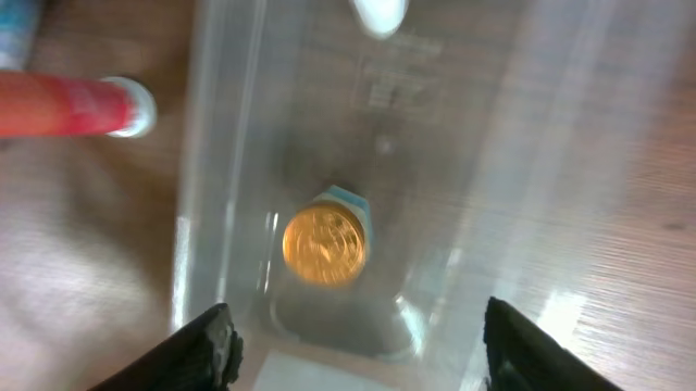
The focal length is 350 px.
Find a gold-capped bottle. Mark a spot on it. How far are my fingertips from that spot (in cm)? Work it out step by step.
Where the fingertips would meet: pixel (344, 323), depth: about 9.5 cm
Gold-capped bottle: pixel (323, 244), depth: about 16.6 cm
Ahead = object depth - fingertip depth = 16.6 - 9.5 = 7.1 cm
Right of the fingertips: about -1.0 cm
Down from the fingertips: about -1.1 cm
Total distance = sqrt(ahead^2 + right^2 + down^2) = sqrt(7.1^2 + (-1.0)^2 + (-1.1)^2) = 7.3 cm
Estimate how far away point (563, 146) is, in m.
0.201
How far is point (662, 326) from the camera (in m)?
0.219
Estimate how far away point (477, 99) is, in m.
0.199
